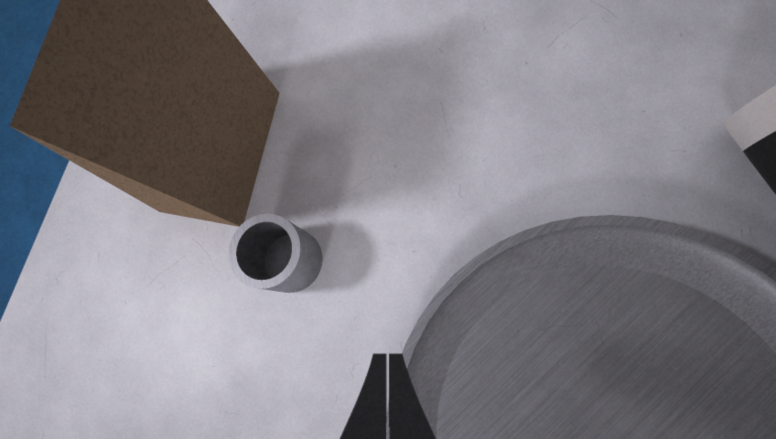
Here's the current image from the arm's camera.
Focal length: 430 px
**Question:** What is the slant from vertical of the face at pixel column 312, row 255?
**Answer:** About 1 degree

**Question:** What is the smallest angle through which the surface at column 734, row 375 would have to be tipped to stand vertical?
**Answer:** About 90 degrees

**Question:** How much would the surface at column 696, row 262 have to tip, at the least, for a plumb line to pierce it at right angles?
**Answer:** About 27 degrees

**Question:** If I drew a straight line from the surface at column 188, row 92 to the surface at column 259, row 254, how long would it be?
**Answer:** About 8.6 cm

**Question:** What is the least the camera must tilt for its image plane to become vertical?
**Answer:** About 74 degrees

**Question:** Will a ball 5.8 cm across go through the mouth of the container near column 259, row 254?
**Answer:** No

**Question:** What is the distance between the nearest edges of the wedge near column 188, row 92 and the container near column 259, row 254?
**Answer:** About 1.8 cm

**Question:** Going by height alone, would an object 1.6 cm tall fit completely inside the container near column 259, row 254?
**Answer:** Yes

